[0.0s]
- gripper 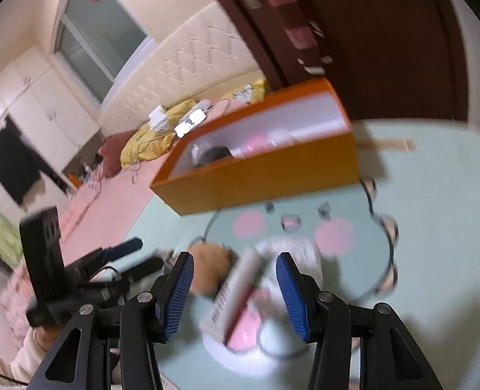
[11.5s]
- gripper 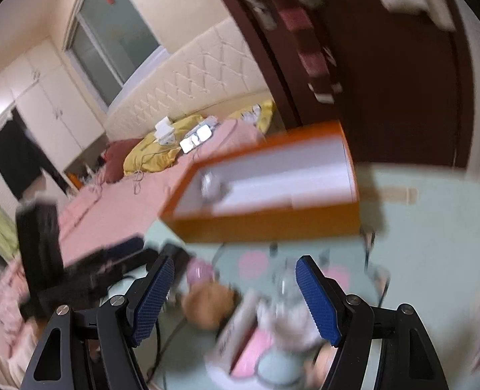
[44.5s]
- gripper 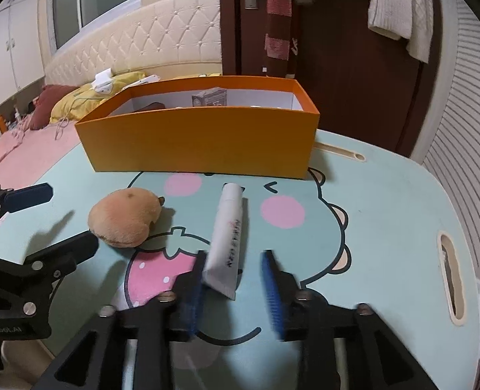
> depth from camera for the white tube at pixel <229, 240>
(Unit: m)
0.126 m.
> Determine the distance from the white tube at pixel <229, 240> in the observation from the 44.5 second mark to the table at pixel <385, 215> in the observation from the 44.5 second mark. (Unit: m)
0.147 m.
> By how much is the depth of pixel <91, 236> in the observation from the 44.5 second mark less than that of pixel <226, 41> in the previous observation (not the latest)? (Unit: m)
0.527 m.
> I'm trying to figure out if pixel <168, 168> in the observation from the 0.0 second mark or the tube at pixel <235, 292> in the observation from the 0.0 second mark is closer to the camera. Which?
The tube at pixel <235, 292> in the observation from the 0.0 second mark.
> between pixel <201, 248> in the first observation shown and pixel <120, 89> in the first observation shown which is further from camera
Pixel <120, 89> in the first observation shown.
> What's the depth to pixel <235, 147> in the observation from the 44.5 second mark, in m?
0.170 m.
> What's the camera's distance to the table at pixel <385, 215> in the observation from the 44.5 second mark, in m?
0.158 m.
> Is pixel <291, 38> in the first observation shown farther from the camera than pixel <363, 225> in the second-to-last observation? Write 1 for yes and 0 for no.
1
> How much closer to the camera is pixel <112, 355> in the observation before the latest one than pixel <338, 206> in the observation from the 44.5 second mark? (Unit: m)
0.128 m.
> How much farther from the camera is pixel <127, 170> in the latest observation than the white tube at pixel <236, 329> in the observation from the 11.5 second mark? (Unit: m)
0.056 m.
